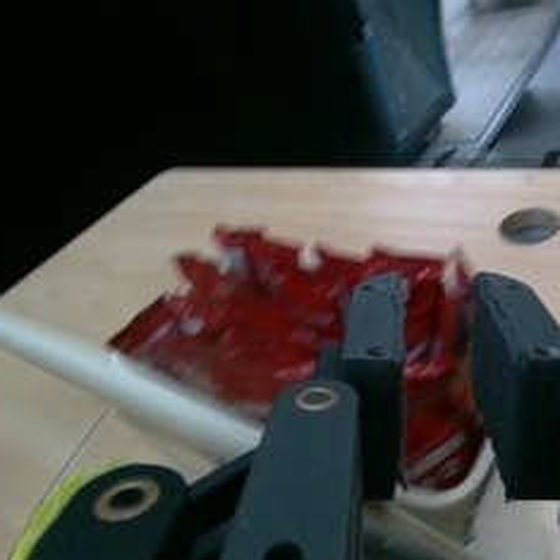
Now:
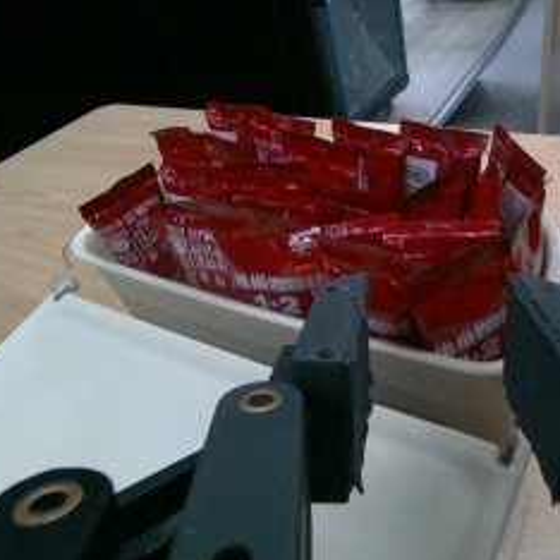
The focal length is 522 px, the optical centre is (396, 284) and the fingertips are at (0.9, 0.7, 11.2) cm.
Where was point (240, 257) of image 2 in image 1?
[235, 385]
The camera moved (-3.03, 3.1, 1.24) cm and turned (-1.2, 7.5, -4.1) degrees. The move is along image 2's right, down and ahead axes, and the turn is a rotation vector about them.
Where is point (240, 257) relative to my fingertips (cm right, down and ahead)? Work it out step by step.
In image 1: (235, 385)
Lens distortion: small
Corrected for the turn = (235, 385) rotated by (1.2, -7.5, 4.1) degrees = (150, 364)
Shift in y = 364 - 257 = 107 px
Pixels from centre = 364 - 284 = 80 px
Depth = (focal length * move down - pixels from centre * move ahead) / shift = (522 * 3.1 - 80 * 1.24) / 107 = (1618.2 - 99.2) / 107 = 1519 / 107 = 14.2 cm
Right of the camera = (x - centre x) * depth / focal length = (240 - 396) * 14.2 / 522 = -4.2 cm
Down from the camera = (y - centre y) * depth / focal length = (257 - 284) * 14.2 / 522 = -0.7 cm
From the fingertips = (right, down, depth) - fingertips = (-4.2, -0.7, 14.2) - (0.9, 0.7, 11.2) = (-5.1, -1.4, 3.0) cm
Between the fingers? no
